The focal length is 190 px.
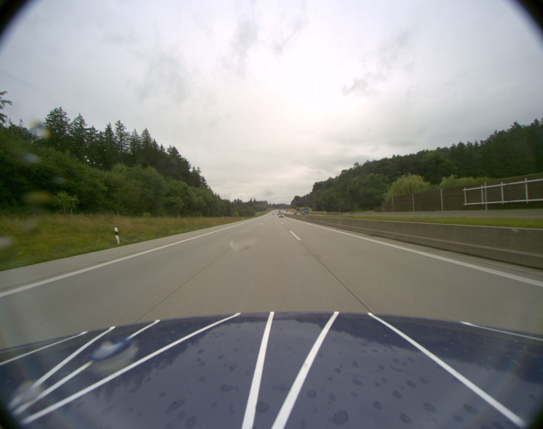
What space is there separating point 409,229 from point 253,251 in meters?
7.50

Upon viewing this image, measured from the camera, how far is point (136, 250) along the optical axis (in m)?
10.3

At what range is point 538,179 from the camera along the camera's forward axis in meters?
18.5

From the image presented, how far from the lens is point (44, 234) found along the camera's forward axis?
1255cm

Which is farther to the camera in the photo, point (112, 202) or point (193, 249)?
point (112, 202)

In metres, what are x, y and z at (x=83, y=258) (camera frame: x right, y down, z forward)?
(-8.34, 1.86, 8.43)

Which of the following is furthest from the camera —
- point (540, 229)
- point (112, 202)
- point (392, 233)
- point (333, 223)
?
point (112, 202)

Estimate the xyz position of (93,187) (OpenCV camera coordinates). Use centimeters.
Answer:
(-2771, -455, 2944)

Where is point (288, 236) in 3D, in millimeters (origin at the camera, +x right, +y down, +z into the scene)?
(1175, 1406, 13756)

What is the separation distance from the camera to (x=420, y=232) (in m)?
8.44

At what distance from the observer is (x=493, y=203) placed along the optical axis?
2269 centimetres

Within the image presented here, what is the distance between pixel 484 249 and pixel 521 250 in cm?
89

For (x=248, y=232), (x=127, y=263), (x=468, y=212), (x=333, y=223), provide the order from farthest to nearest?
(x=468, y=212), (x=333, y=223), (x=248, y=232), (x=127, y=263)

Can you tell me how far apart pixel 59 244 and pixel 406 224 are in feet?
65.6

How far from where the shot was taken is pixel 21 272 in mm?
6524

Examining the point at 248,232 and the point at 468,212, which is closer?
the point at 248,232

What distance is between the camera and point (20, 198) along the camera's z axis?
24.3m

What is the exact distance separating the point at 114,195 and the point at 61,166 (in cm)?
930

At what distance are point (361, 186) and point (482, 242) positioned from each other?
217ft

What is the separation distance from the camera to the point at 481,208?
24.2 meters

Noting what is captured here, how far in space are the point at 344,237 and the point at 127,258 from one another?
1155cm

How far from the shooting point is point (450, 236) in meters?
7.03

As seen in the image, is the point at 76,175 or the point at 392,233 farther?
the point at 76,175
